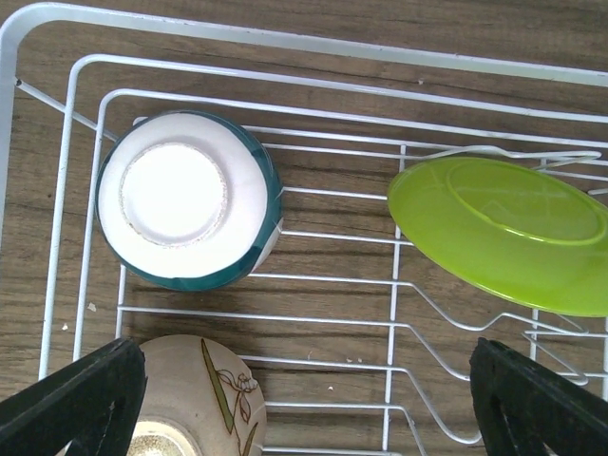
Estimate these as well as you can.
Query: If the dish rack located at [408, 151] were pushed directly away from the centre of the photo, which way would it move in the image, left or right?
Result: right
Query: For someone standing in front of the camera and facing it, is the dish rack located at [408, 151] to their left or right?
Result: left
